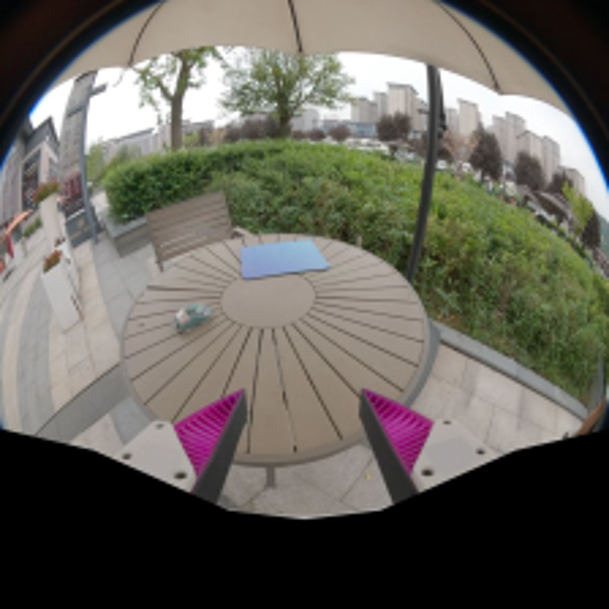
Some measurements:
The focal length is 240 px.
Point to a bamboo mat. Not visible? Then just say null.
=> null
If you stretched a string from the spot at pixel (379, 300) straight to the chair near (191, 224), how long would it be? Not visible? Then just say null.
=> 107.0 cm
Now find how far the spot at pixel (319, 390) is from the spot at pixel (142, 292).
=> 59.1 cm
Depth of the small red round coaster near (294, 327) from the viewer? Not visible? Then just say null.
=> null
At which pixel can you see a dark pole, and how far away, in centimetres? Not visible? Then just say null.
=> (428, 169), 79.4 cm
